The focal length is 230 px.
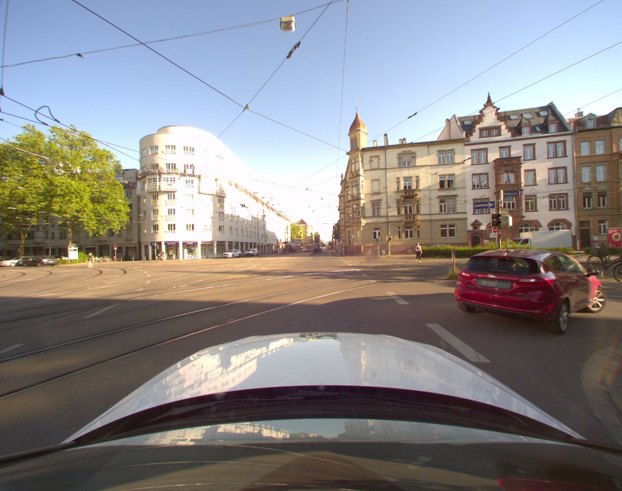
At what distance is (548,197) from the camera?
34005 mm

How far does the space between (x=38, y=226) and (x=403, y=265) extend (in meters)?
68.8

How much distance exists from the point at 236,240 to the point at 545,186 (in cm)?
5538

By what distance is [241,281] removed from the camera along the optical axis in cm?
1064

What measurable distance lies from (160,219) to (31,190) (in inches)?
613

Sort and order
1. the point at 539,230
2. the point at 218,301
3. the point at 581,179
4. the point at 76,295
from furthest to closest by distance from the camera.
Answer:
the point at 581,179, the point at 539,230, the point at 76,295, the point at 218,301

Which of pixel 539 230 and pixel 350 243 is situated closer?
pixel 539 230

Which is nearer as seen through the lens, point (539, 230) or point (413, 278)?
point (413, 278)

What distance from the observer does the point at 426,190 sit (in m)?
37.0

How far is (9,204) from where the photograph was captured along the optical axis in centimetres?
3315

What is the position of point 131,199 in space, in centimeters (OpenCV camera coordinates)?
(-3954, -946, 4994)

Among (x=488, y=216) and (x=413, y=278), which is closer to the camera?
(x=413, y=278)

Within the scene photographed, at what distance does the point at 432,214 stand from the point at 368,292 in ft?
113

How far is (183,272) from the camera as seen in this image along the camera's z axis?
1664 centimetres

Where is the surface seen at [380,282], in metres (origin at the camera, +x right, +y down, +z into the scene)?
(2.69, 1.56, 9.57)

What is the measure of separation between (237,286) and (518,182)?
4236 cm

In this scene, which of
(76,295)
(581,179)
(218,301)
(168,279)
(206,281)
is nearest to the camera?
(218,301)

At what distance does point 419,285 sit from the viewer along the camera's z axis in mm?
8649

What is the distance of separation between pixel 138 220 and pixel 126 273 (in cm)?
4167

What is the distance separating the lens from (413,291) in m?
7.54

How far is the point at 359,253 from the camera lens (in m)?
39.4

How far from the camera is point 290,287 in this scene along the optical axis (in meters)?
8.90

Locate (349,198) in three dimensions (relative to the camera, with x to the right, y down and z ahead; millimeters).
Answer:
(6764, -8810, 45556)
